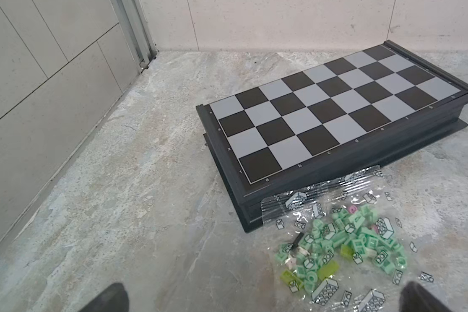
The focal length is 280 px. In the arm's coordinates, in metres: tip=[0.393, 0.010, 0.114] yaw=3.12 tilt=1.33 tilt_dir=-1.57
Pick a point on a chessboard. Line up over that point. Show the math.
Chessboard: at (289, 131)
Spot straight below the gripper: below the image
Offset right in the image ≈ 0.022 m
Offset up in the image ≈ 0.155 m
Image right, in the arm's axes = (cos(yaw), sin(yaw)) = (cos(3.12), sin(3.12)) = (-1.000, 0.022)
Image up, in the arm's axes = (-sin(yaw), cos(yaw)) = (-0.022, -1.000)
Move = offset right × image right + offset up × image up = 0.022 × (-1.000, 0.022) + 0.155 × (-0.022, -1.000) = (-0.025, -0.155) m
Target = tip + move = (0.393, 0.010) + (-0.025, -0.155) = (0.368, -0.145) m
Distance to move = √((-0.025)² + (-0.155)²) = 0.157 m
Lined up before the move (within 0.02 m)? 0.157 ≥ 0.02, so no
